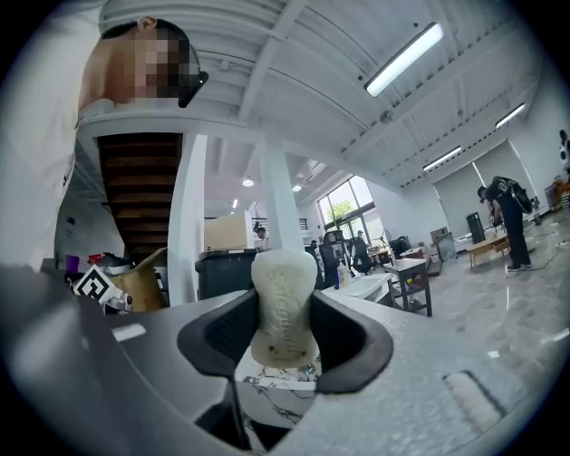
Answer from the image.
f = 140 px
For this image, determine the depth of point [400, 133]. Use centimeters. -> 172.5 centimeters
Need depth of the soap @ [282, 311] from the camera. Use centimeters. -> 9.5 centimeters
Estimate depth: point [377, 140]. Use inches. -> 66.9 inches
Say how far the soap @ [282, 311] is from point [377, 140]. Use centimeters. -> 262.0 centimeters
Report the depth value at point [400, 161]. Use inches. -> 98.2 inches
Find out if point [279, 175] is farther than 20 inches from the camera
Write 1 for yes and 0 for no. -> 1
